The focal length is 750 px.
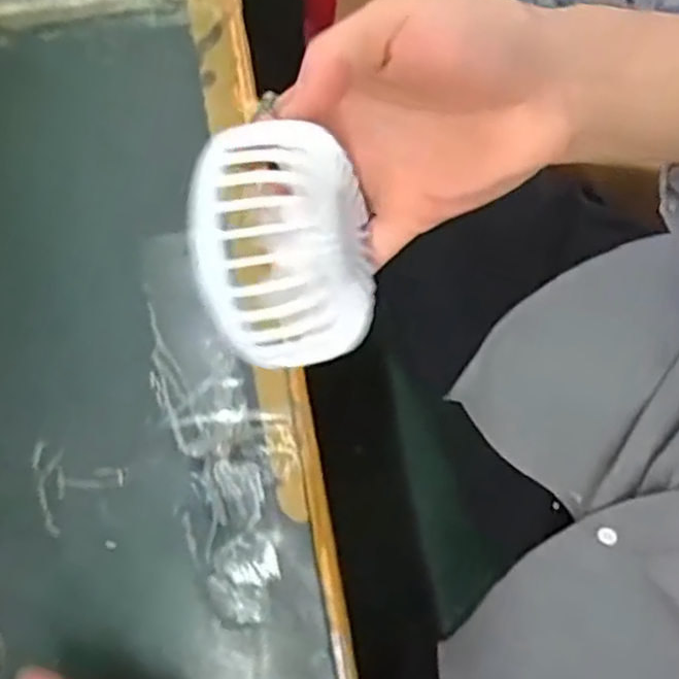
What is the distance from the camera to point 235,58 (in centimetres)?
42.4

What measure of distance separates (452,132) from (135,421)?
0.21m

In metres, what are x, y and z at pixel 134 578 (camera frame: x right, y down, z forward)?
(-0.099, 0.115, 0.366)

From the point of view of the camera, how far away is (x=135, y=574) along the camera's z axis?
36.7 centimetres

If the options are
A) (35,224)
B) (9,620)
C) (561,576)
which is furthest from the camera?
(561,576)

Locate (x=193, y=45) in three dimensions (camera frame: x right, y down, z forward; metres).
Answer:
(-0.082, -0.166, 0.418)

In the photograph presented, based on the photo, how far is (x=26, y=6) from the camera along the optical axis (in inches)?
16.69

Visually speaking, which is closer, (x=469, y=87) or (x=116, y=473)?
(x=469, y=87)

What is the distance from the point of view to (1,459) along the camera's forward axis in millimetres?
378

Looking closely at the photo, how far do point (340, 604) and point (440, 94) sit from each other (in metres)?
0.24

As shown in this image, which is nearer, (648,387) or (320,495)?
(320,495)

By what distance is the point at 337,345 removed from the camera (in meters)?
0.28

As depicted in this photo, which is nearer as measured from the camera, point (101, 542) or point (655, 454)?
point (101, 542)

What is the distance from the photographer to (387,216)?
31.0 centimetres

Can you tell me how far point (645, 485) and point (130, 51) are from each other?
39.2 cm

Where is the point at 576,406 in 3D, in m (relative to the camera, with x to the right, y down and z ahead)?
(0.149, 0.042, 0.472)

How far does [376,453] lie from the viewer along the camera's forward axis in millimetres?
1050

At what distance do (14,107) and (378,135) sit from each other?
0.23 metres

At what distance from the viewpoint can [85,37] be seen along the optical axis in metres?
0.42

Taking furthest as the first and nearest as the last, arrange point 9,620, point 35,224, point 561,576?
point 561,576, point 35,224, point 9,620

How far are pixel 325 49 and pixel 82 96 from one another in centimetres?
20.9

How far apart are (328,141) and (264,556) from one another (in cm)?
20.5

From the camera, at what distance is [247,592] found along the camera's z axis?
1.196 ft
